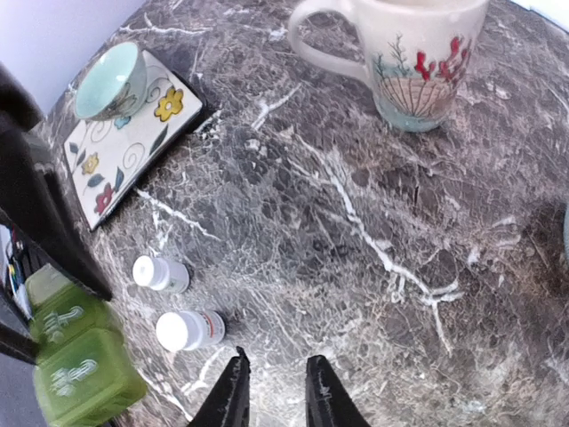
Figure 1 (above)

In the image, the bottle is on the left.
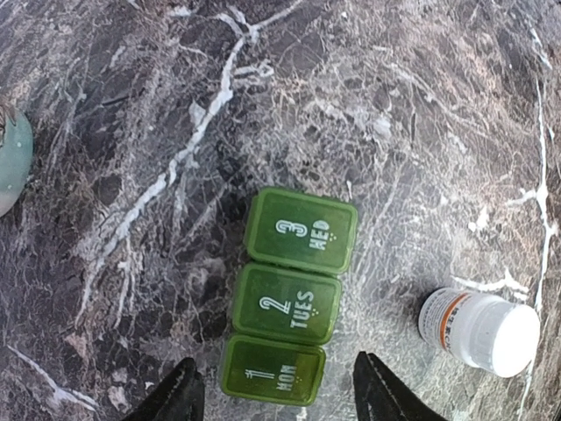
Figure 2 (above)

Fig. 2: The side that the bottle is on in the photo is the right.
